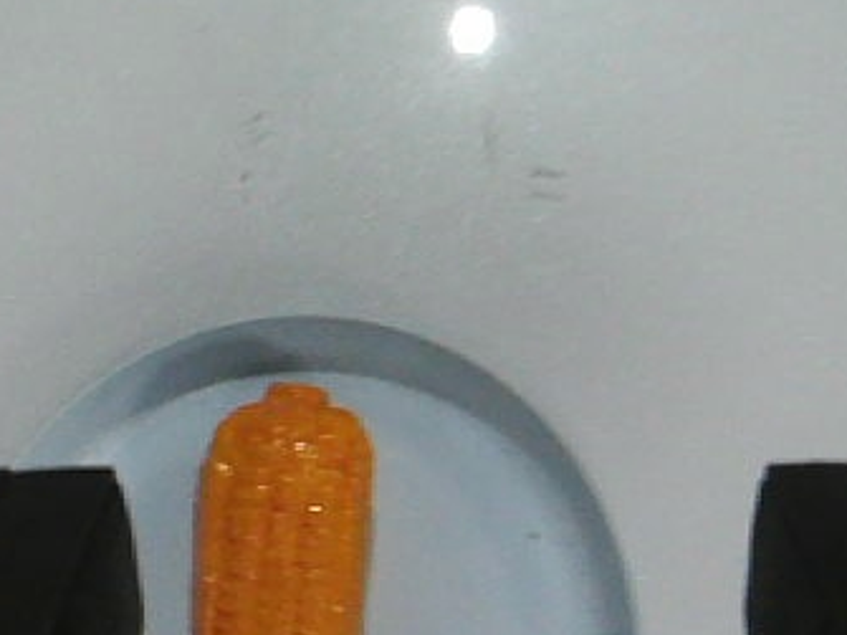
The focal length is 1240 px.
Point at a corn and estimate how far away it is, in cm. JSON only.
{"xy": [286, 476], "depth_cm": 30.3}
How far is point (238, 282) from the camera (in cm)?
36.3
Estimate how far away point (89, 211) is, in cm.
37.1
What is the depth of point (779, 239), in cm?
36.6
